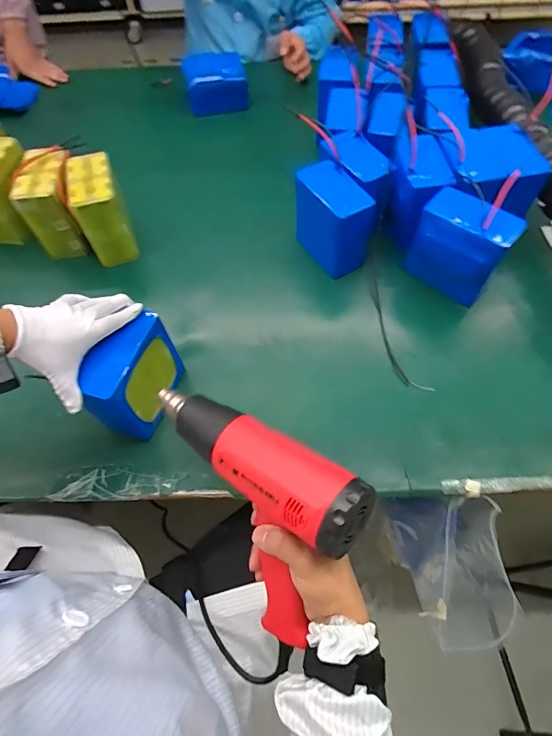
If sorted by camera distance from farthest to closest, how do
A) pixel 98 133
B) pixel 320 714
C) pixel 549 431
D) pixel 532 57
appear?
pixel 98 133, pixel 532 57, pixel 549 431, pixel 320 714

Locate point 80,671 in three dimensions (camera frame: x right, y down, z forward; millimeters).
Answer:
(-125, 194, 258)

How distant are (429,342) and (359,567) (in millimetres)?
763

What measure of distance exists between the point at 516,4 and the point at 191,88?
1.921 m

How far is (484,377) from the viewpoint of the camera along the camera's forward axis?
64.9 cm

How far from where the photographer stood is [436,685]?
1008 millimetres

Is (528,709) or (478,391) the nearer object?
(478,391)

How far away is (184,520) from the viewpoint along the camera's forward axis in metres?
0.799

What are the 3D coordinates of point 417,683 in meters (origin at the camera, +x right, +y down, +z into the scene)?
(0.358, 0.797, 1.016)

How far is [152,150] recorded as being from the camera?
3.924 ft

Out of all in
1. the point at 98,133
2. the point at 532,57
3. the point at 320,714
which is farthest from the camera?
the point at 98,133

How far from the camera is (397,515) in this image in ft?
2.703

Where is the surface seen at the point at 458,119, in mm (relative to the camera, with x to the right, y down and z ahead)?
(331, -451, 730)

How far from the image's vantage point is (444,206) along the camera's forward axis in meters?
0.655

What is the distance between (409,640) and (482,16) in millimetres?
2596

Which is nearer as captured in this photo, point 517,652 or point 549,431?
point 549,431

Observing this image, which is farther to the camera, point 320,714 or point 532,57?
point 532,57

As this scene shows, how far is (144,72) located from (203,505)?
3.650 feet

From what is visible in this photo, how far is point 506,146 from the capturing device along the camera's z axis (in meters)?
0.696

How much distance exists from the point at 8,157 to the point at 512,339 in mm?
948

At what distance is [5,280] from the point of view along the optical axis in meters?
0.850

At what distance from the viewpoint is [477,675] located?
0.998 metres

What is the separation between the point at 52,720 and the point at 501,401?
2.091 ft
